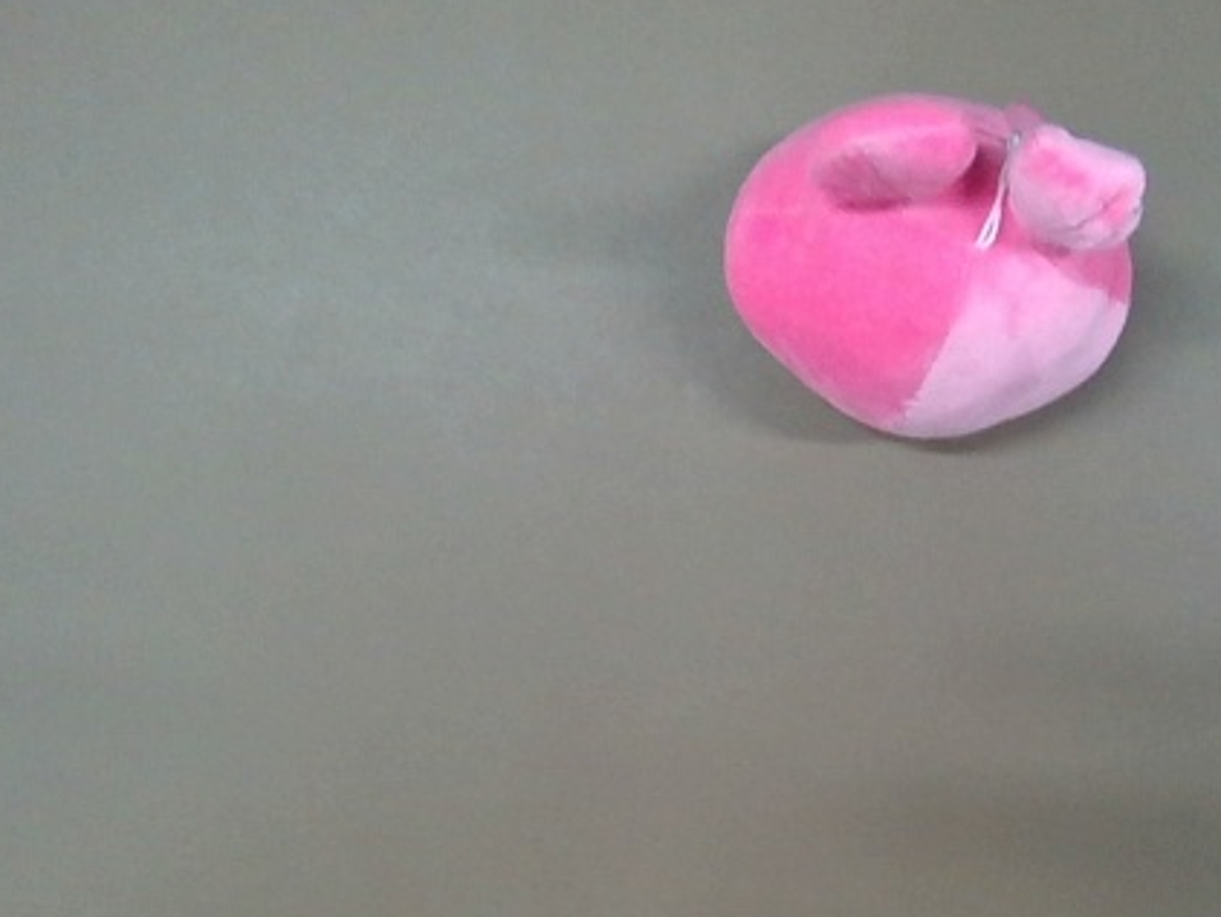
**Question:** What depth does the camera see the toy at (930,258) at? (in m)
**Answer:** Depth: 0.438 meters.

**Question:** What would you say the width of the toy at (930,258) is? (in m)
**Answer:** The toy at (930,258): about 0.177 meters.

